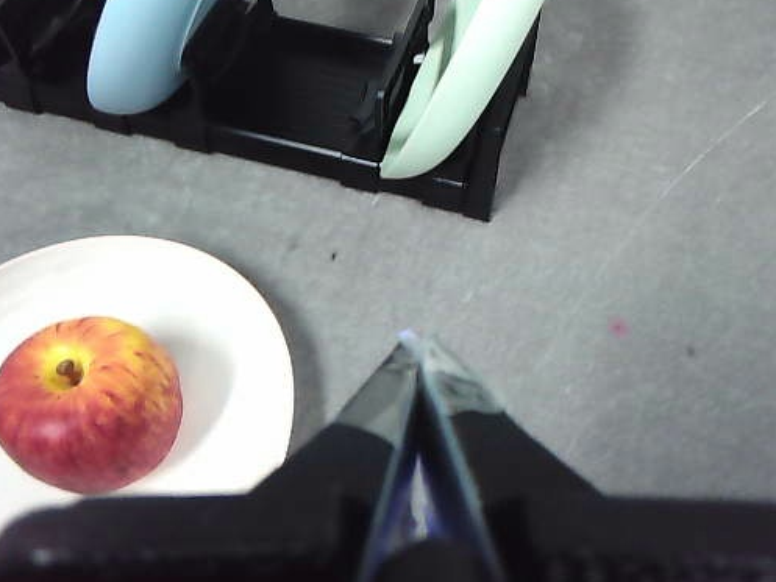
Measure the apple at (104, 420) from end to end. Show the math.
True span ≈ 7.5 cm
Endpoints: (24, 340), (152, 468)
Span in pixels = √((152 − 24)² + (468 − 340)²) = 181 px
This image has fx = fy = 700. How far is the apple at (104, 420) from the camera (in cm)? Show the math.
Distance = focal length × true span ÷ span in pixels = 700 × 7.5 ÷ 181 = 29.0 cm
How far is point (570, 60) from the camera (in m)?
0.482
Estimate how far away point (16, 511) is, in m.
0.309
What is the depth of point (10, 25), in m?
0.404
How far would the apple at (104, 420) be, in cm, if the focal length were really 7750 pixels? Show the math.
Distance = focal length × true span ÷ span in pixels = 7750 × 7.5 ÷ 181 = 321.1 cm
